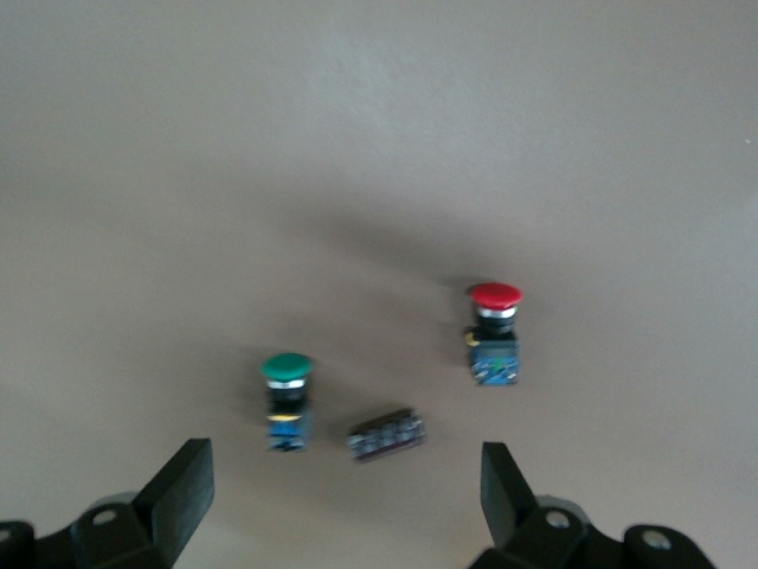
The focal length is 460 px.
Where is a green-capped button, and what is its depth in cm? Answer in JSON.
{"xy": [286, 366], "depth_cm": 38.6}
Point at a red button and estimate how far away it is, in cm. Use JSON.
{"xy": [490, 295], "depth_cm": 36.4}
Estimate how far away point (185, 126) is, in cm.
35.9
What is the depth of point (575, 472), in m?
0.425
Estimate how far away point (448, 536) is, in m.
0.449
